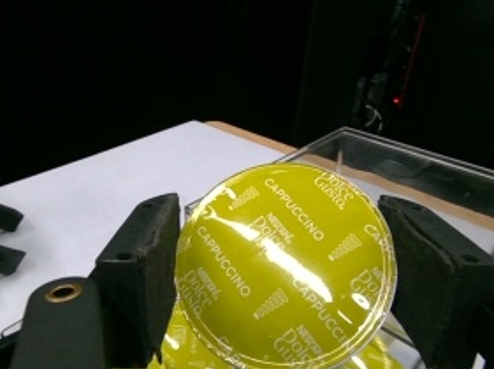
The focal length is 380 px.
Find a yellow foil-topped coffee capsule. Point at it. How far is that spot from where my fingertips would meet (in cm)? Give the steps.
Where the fingertips would meet: at (275, 232), depth: about 11.2 cm
Yellow foil-topped coffee capsule: at (285, 264), depth: about 8.4 cm
Ahead = object depth - fingertip depth = 8.4 - 11.2 = -2.8 cm
Right of the fingertips: about 0.0 cm
Down from the fingertips: about 0.5 cm
Total distance = sqrt(ahead^2 + right^2 + down^2) = sqrt((-2.8)^2 + 0.0^2 + 0.5^2) = 2.8 cm
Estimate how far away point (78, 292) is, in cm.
6.4
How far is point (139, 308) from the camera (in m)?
0.070
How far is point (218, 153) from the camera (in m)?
0.553
